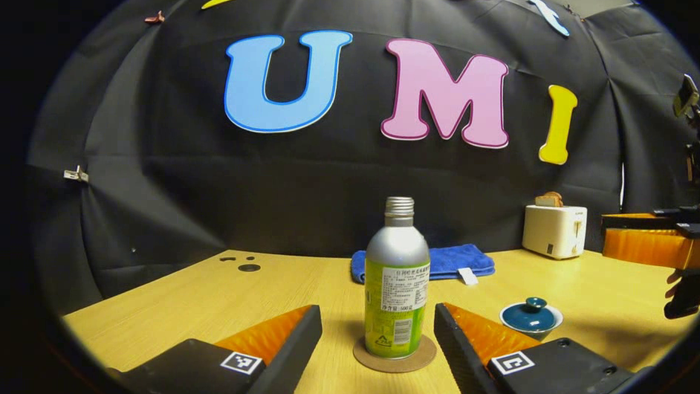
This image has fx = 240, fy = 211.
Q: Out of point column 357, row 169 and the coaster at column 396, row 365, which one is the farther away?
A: point column 357, row 169
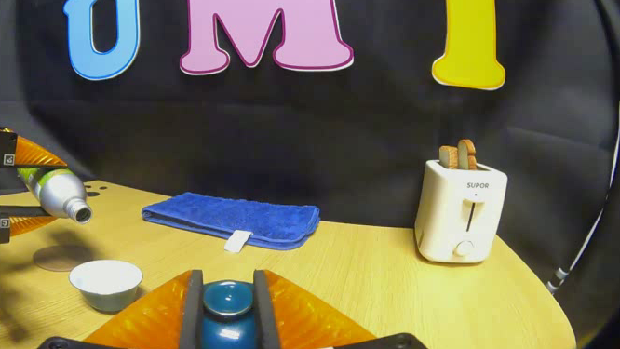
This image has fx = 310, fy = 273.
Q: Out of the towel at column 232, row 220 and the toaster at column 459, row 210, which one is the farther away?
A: the towel
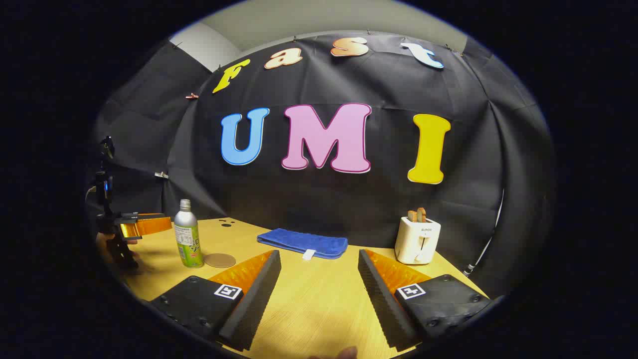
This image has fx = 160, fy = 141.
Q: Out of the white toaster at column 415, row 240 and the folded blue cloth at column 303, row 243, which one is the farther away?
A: the folded blue cloth
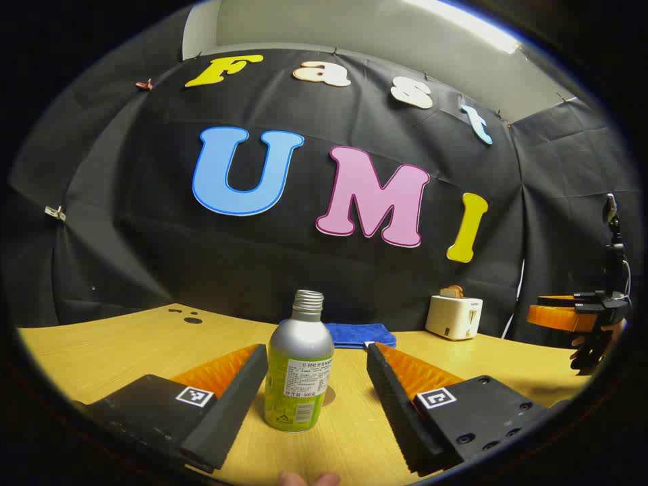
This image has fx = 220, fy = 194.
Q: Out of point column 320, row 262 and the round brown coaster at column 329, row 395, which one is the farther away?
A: point column 320, row 262
